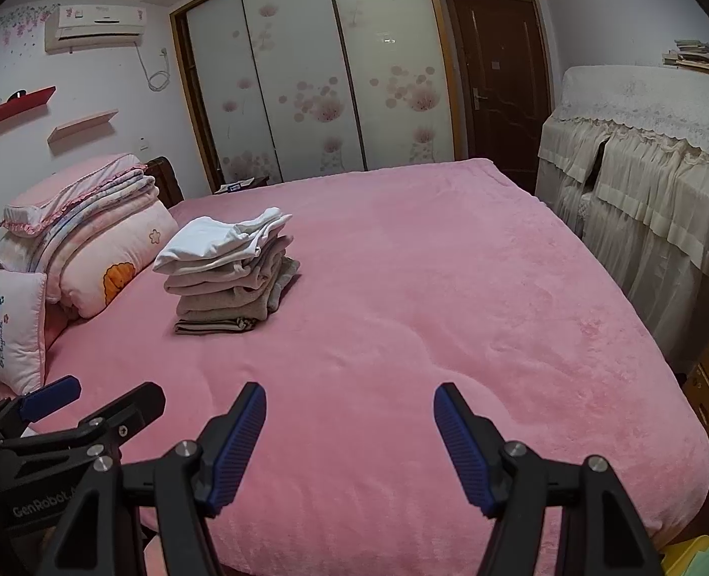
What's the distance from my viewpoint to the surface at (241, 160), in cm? around 242.8 centimeters
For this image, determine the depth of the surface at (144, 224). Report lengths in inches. around 40.5 inches
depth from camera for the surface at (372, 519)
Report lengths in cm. around 27.3 centimeters
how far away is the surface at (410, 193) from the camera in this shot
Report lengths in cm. around 116.9 centimeters
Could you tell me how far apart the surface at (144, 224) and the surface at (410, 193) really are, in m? around 1.090 meters
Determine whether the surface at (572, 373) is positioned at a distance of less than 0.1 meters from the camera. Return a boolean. false
